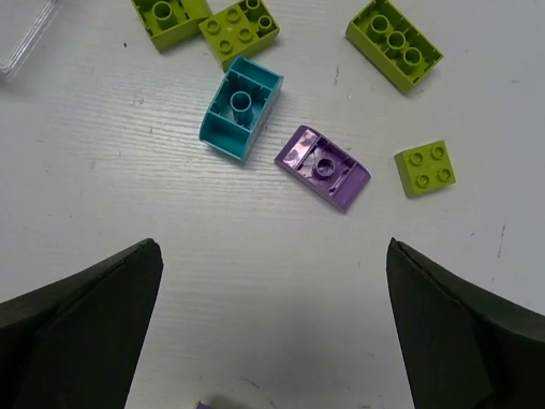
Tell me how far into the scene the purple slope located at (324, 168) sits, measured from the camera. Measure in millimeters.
Roughly 290 millimeters
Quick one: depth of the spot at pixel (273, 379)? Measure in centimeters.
Roughly 29.7 centimeters
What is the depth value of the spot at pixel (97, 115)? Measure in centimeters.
Roughly 30.4 centimeters
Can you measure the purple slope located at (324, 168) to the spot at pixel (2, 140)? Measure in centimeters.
Roughly 22.8 centimeters
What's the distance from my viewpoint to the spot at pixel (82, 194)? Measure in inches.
Roughly 11.9 inches
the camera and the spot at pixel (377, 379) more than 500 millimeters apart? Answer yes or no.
No
